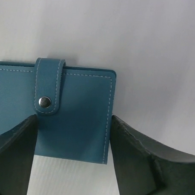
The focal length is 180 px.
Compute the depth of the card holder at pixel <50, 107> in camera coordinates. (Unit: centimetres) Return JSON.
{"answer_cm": 13.7}
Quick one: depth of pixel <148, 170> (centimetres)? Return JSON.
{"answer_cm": 7.2}
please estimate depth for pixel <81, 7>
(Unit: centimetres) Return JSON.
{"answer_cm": 14.9}
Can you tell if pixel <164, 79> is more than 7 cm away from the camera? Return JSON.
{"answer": true}
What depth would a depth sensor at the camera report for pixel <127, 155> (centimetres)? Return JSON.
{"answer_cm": 10.0}
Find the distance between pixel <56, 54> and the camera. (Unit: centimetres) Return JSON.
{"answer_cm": 15.5}
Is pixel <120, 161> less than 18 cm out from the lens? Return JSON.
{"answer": true}
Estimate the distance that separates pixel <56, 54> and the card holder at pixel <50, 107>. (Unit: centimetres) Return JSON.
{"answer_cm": 4.8}
